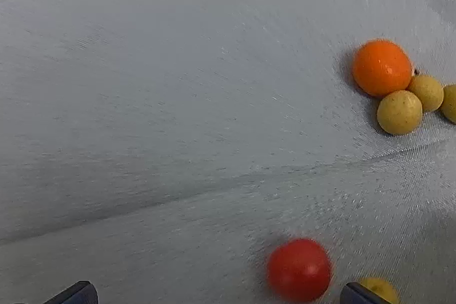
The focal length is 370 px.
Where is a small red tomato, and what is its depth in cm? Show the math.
Pixel: (300, 271)
Edges: (270, 286), (328, 257)
Apparent size = sqrt((328 - 270)^2 + (286 - 257)^2) = 65 px
Physical size: about 2.9 cm
Distance from the camera = focal length * physical size / apparent size = 370 * 2.9 / 65 = 16.5 cm
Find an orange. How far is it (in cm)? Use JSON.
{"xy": [381, 67], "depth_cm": 19.2}
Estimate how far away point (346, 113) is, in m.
0.202
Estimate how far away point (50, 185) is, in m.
0.186
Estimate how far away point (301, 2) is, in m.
0.223
